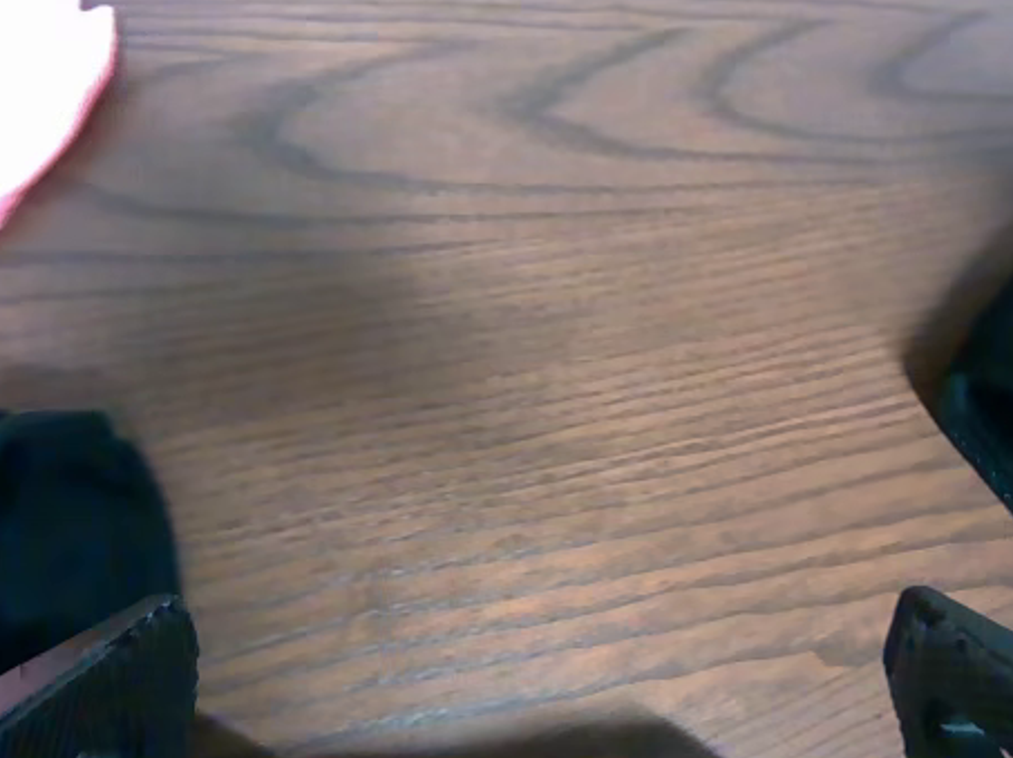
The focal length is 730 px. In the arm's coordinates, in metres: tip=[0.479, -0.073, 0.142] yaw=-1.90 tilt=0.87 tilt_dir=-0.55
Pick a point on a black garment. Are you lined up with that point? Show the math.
Black garment: at (7, 539)
Going straight down, the gripper lands at: (406, 649)
Gap right in the image: about -0.102 m
Gap up in the image: about 0.022 m
Image right, in the arm's axes = (cos(yaw), sin(yaw)) = (cos(-1.90), sin(-1.90)) = (-0.323, -0.946)
Image up, in the arm's axes = (-sin(yaw), cos(yaw)) = (0.946, -0.323)
Move = gap right * image right + gap up * image up = -0.102 * (-0.323, -0.946) + 0.022 * (0.946, -0.323) = (0.054, 0.089) m
New position = tip + move = (0.479, -0.073) + (0.054, 0.089) = (0.533, 0.016) m
Distance to move = sqrt(0.054^2 + 0.089^2) = 0.104 m
Lined up (within 0.02 m)? 0.104 >= 0.02, so no
